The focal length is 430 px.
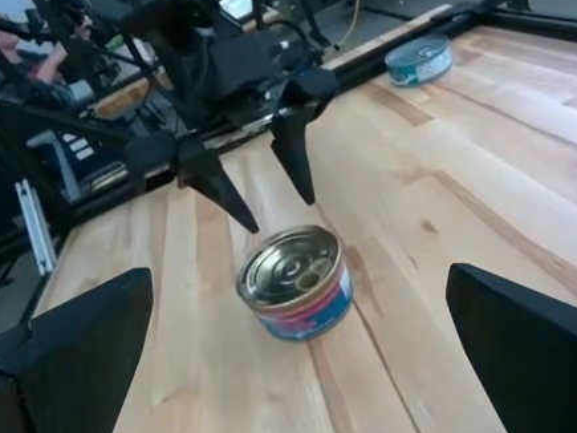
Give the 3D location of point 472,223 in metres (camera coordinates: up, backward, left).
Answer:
(-0.006, -0.347, -0.145)

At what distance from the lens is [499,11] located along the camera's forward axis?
2.095ft

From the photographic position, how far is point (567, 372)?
73 mm

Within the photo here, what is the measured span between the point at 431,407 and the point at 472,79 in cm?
42.4

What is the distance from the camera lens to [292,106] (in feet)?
1.199

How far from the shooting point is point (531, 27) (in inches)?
22.60

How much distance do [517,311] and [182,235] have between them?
0.475 m

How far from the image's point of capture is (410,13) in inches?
140.37

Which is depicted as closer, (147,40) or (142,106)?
(147,40)

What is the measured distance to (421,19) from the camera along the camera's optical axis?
78.1 cm

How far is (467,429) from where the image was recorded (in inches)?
9.09

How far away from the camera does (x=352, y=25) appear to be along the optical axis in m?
3.953

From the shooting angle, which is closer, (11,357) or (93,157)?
(11,357)

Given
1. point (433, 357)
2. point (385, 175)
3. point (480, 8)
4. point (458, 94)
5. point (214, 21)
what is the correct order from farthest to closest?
point (480, 8), point (458, 94), point (385, 175), point (214, 21), point (433, 357)

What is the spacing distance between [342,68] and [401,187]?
35.6 cm

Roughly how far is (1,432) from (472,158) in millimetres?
426

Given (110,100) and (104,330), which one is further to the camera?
(110,100)

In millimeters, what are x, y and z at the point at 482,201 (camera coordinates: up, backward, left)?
(13, -364, -159)

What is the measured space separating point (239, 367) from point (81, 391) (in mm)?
266

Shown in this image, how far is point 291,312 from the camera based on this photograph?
30.0 cm

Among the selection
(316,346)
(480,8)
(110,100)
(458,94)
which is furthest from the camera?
(110,100)

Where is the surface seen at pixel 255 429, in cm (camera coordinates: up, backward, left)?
(-13.8, -27.9, 2.2)

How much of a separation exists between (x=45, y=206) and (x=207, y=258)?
14.34 inches
